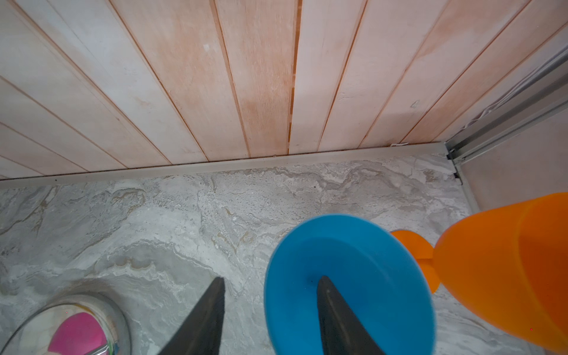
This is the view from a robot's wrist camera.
> From the camera's point of view, how much farther is the point at column 123, row 267 than the point at column 161, row 98?
about 4.6 cm
> How far does the point at column 69, row 129 lie from the point of view of this shot?
about 25.3 cm
> Depth to the point at column 171, row 197, please.
about 29.9 cm
> What's the camera's distance to the point at column 387, row 325?
about 11.0 cm
> Which is nearer to the camera, would you say: the point at column 312, row 156 or the point at column 410, row 313?
the point at column 410, row 313
